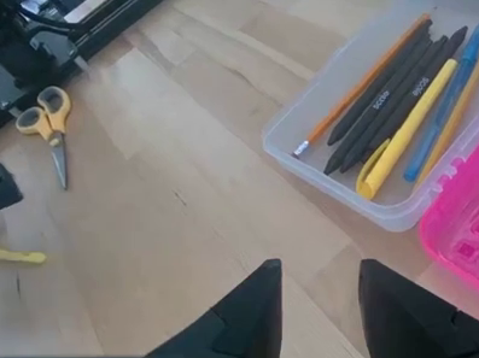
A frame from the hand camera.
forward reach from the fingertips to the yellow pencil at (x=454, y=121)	18.5cm
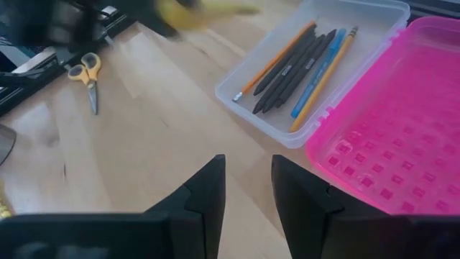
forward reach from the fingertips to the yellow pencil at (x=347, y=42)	22.9cm
